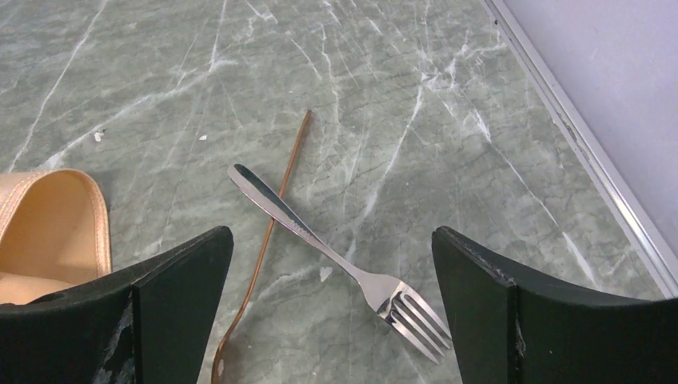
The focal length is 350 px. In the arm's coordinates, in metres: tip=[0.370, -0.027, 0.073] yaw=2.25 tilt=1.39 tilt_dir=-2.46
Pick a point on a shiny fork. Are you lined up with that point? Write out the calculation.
Shiny fork: at (336, 256)
Spot straight below the gripper: (336, 276)
Error right in the image ~ 0.000 m
Error up in the image ~ 0.010 m
Image right, in the arm's axes = (cos(yaw), sin(yaw)) = (cos(2.25), sin(2.25)) = (-0.628, 0.778)
Image up, in the arm's axes = (-sin(yaw), cos(yaw)) = (-0.778, -0.628)
Move = error right * image right + error up * image up = 0.000 * (-0.628, 0.778) + 0.010 * (-0.778, -0.628) = (-0.008, -0.006) m
New position = tip + move = (0.370, -0.027) + (-0.008, -0.006) = (0.362, -0.033) m
Distance to move = sqrt((-0.008)**2 + (-0.006)**2) = 0.010 m
Lined up (within 0.02 m)? 0.010 < 0.02, so yes
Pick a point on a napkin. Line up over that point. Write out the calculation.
Napkin: at (56, 216)
Spot straight below the gripper: (336, 276)
Error right in the image ~ -0.167 m
Error up in the image ~ 0.029 m
Image right, in the arm's axes = (cos(yaw), sin(yaw)) = (cos(2.25), sin(2.25)) = (-0.628, 0.778)
Image up, in the arm's axes = (-sin(yaw), cos(yaw)) = (-0.778, -0.628)
Move = error right * image right + error up * image up = -0.167 * (-0.628, 0.778) + 0.029 * (-0.778, -0.628) = (0.082, -0.148) m
New position = tip + move = (0.370, -0.027) + (0.082, -0.148) = (0.452, -0.175) m
Distance to move = sqrt(0.082**2 + (-0.148)**2) = 0.169 m
Already lined up (within 0.02 m)? 0.169 >= 0.02, so no
